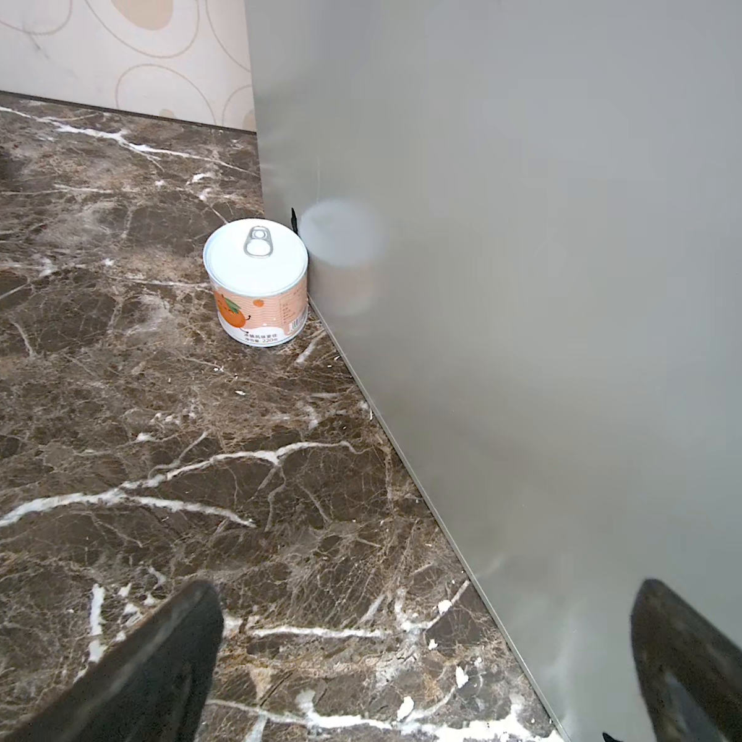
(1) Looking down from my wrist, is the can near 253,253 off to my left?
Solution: yes
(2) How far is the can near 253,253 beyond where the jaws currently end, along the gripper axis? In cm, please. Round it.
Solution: around 27 centimeters
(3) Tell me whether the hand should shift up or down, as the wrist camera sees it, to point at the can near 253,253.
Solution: up
